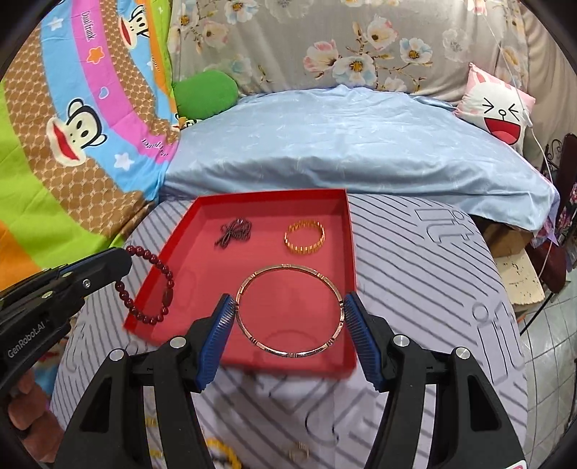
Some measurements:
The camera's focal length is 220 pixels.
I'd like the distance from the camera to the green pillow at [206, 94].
about 0.843m

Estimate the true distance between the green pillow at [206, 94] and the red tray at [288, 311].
about 1.067m

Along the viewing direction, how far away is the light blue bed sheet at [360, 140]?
about 0.468m

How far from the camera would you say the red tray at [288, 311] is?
about 0.237m

